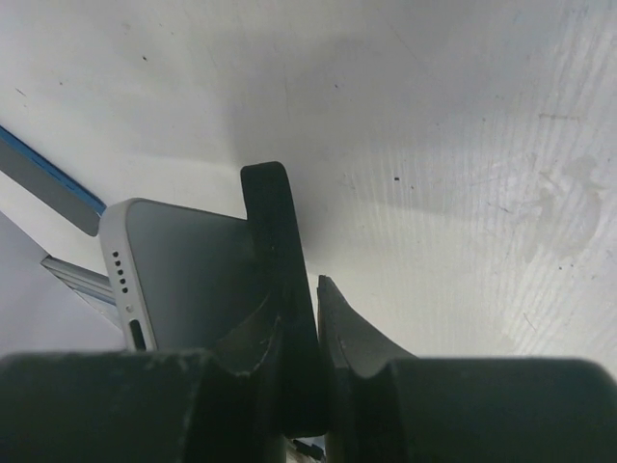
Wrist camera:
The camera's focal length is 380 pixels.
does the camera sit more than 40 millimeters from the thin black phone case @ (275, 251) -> yes
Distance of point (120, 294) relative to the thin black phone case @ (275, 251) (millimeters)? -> 46
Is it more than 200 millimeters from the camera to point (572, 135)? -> no
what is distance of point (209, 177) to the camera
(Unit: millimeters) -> 219
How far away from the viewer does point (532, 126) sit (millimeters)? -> 120
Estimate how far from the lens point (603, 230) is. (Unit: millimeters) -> 137
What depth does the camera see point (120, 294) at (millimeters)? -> 105
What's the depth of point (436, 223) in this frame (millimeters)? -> 170
